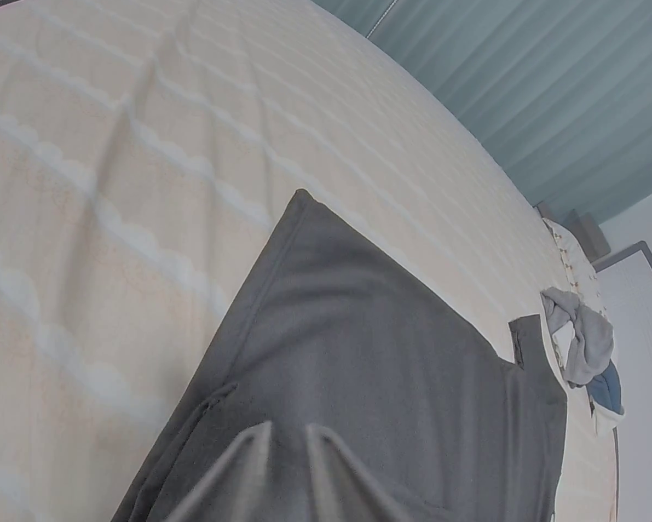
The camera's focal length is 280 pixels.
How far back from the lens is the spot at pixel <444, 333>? ~27.4 cm.
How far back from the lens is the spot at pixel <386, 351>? ~21.7 cm.
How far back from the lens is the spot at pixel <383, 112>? ~51.2 cm.
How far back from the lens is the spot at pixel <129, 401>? ~10.8 cm.
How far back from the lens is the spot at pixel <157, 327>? ~13.4 cm.
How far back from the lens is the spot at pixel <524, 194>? ~153.6 cm.
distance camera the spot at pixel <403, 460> ~17.9 cm.
